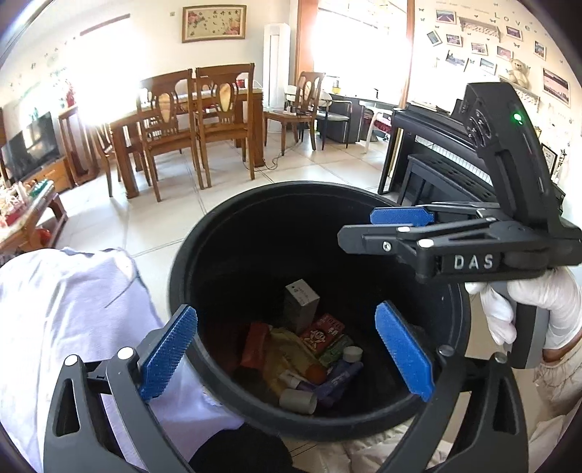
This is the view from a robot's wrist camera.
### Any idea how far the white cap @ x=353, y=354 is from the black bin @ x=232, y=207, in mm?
About 334mm apart.

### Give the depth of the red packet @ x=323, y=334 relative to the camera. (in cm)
40.5cm, roughly.

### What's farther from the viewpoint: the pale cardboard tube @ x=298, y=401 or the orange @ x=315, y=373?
The orange is the more distant one.

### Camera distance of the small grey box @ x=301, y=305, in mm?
Somewhere near 354mm.

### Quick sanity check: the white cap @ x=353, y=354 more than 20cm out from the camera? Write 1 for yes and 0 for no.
1

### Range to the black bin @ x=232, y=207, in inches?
Its depth is about 9.5in.

